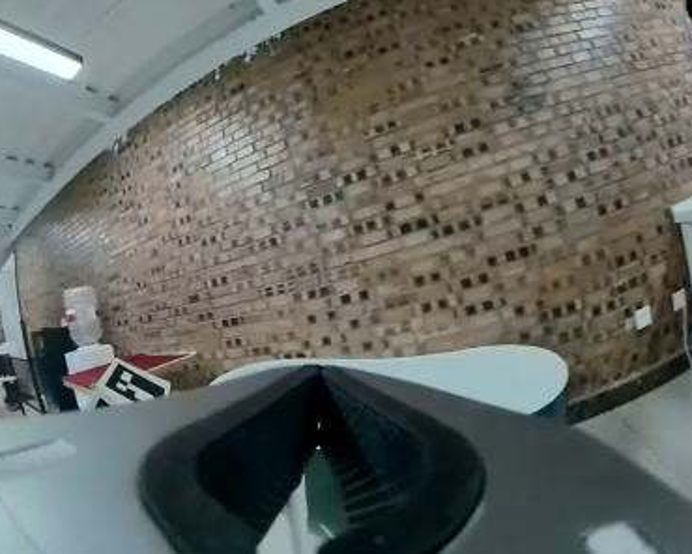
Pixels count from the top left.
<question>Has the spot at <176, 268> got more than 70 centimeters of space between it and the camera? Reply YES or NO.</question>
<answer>YES</answer>
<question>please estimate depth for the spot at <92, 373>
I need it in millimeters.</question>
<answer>I'd estimate 1247 millimeters.</answer>
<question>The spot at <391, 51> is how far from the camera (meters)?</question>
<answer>It's about 1.108 meters away.</answer>
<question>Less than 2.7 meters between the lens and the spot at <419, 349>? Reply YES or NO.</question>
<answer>YES</answer>
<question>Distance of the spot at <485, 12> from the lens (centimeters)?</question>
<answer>Maybe 96.3 centimeters.</answer>
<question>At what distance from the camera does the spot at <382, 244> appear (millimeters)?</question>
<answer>That's 1236 millimeters.</answer>
